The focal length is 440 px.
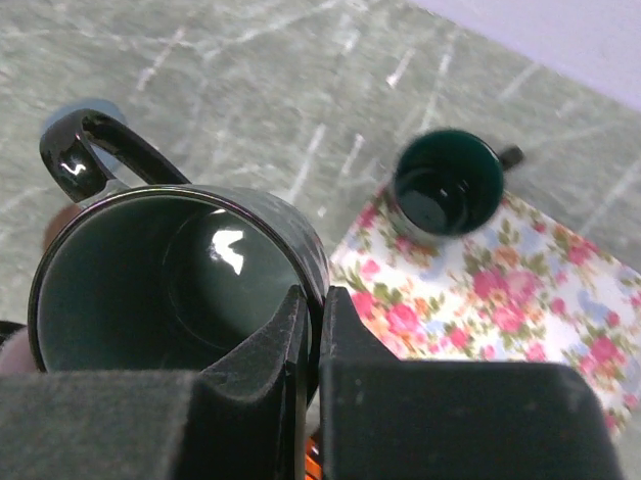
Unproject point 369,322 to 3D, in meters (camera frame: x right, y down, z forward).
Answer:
(0.046, 0.077, 0.412)

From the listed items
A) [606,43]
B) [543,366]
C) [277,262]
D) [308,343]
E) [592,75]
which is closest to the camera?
[543,366]

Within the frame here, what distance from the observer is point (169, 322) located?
0.19m

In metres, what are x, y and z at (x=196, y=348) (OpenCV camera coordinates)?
(-0.053, 0.046, 0.191)

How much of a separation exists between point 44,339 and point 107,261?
0.103ft

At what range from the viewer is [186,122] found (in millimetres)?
451

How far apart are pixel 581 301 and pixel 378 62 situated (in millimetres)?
309

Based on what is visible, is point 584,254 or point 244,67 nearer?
point 584,254

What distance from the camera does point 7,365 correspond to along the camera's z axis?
0.33 meters

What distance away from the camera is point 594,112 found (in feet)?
1.45

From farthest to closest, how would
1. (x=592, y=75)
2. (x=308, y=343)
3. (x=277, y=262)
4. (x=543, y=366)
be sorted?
(x=592, y=75), (x=277, y=262), (x=308, y=343), (x=543, y=366)

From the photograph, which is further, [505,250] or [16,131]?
[16,131]

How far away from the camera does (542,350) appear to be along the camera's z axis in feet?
1.32

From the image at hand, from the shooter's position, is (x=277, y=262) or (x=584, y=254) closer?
(x=277, y=262)

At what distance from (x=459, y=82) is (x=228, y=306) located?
365mm

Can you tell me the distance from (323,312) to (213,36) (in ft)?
1.43

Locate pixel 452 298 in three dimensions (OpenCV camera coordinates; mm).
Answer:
(124, 55, 412)

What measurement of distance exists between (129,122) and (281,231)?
38.6cm

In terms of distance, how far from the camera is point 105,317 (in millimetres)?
162

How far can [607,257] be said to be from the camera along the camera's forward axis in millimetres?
403

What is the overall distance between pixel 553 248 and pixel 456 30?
0.812 ft

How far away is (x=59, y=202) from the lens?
1.450 ft

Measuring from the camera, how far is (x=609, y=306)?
1.332ft
